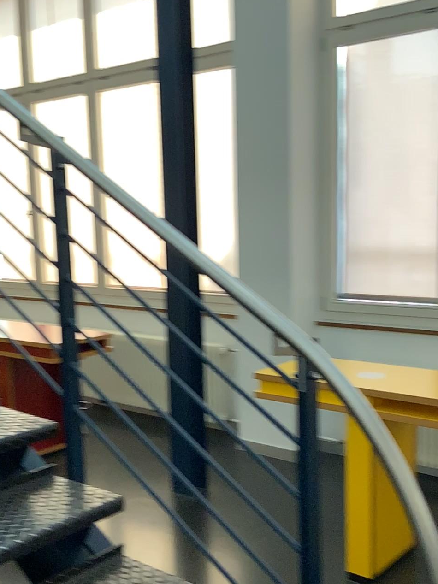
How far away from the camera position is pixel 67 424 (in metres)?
2.29

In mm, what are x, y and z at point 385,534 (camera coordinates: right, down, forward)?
(760, 1106, 3317)

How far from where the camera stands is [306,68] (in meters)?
4.70

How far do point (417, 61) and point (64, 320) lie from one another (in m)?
3.20

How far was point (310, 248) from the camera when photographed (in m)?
4.85

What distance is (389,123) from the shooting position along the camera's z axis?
4.71 meters

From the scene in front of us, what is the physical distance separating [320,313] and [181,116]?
1.63m

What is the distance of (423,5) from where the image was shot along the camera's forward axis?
4397mm

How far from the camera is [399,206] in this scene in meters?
4.72

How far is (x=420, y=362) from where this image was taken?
4487mm

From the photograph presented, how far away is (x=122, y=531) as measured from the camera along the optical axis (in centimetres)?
376

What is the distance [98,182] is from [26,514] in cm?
90

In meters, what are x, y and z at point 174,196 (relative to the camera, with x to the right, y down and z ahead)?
(-0.25, -0.53, 4.13)

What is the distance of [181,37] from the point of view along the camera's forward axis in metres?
4.10

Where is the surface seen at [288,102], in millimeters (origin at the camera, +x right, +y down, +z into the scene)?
(434, -1170, 4604)
